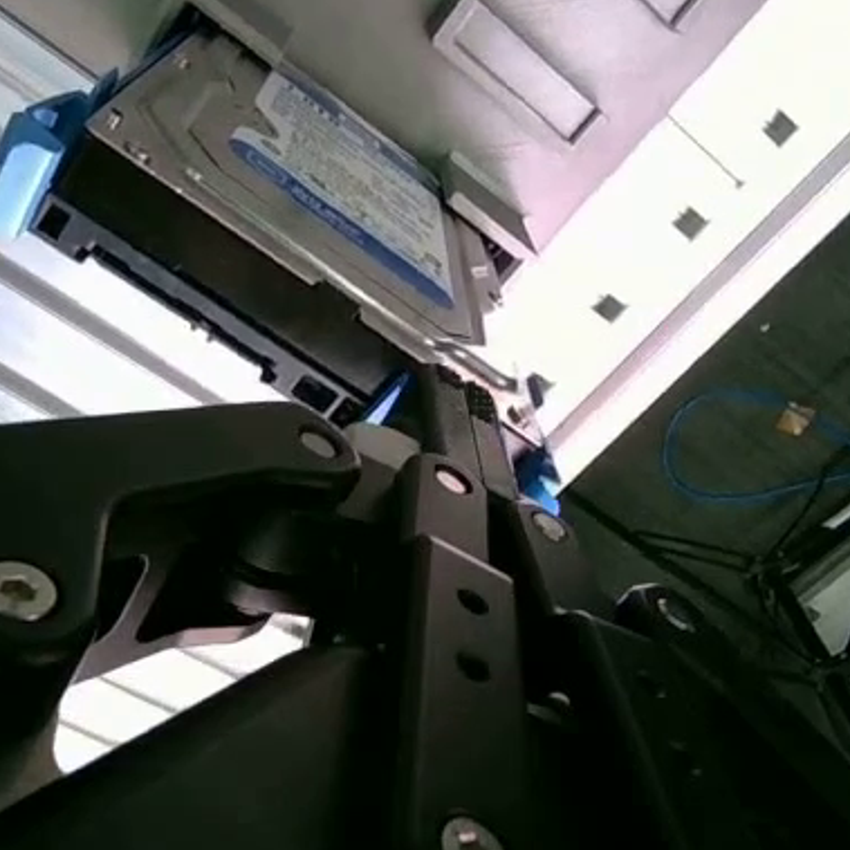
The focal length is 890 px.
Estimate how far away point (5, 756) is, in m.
0.073
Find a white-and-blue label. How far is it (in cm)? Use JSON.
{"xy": [333, 167], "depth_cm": 21.2}
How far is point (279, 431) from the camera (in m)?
0.113
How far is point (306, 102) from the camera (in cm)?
23.9
